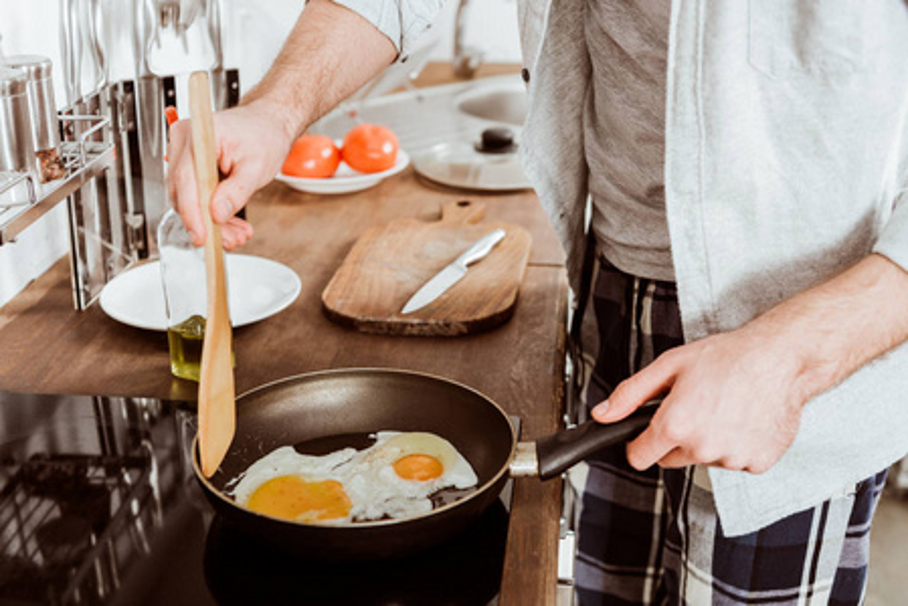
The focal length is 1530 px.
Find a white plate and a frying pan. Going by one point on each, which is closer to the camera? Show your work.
White plate: at (241, 291), depth ≈ 155.1 cm
Frying pan: at (407, 415), depth ≈ 127.7 cm
Comparison: 127.7 < 155.1
Answer: frying pan
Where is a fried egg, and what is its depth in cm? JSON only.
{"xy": [354, 479], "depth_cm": 119.5}
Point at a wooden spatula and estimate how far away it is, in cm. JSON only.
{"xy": [215, 285], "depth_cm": 117.8}
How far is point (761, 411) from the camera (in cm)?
112.4
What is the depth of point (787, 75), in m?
1.17
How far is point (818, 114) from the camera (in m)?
1.18
